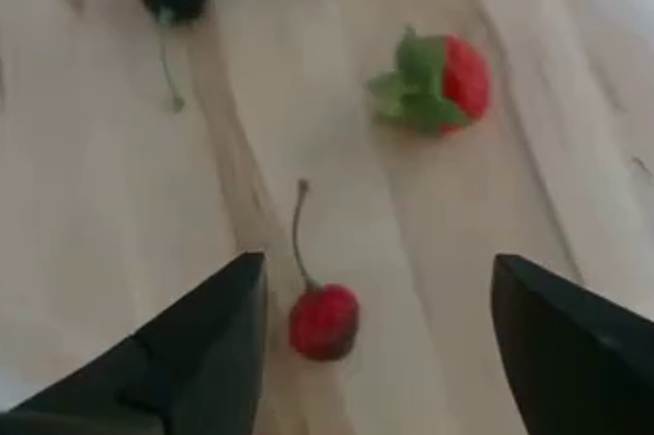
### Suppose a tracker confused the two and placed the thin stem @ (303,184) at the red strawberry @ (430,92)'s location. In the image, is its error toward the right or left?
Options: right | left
right

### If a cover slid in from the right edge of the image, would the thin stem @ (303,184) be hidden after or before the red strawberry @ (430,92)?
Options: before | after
after

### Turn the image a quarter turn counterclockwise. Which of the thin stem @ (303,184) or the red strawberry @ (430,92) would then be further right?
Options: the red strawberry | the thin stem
the thin stem

